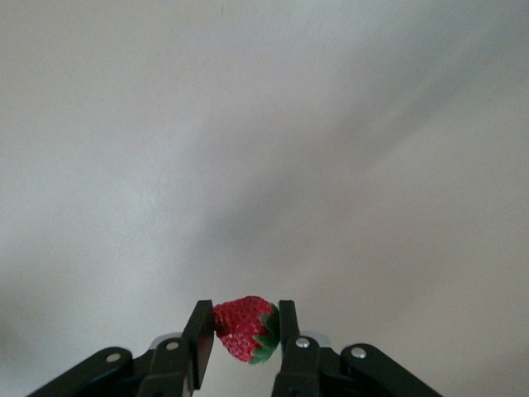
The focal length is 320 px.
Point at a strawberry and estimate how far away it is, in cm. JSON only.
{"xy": [246, 322], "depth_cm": 15.2}
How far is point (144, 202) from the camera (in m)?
0.312
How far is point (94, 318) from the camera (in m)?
0.390
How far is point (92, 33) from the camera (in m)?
0.252
